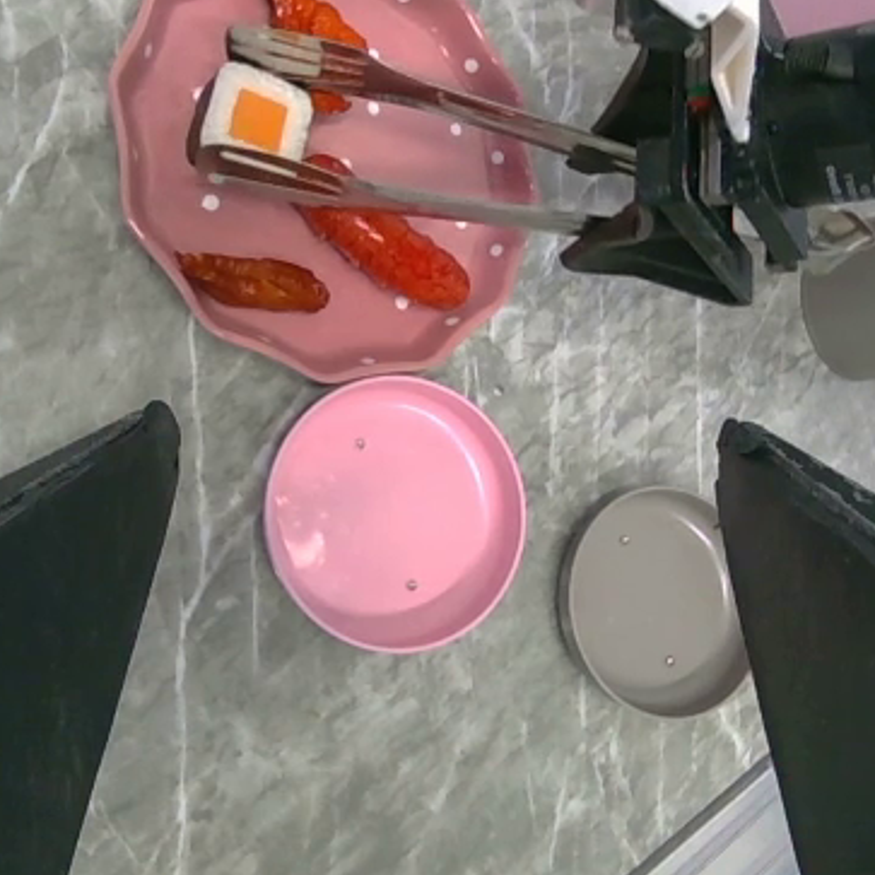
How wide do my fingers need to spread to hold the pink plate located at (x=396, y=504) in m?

0.110 meters.

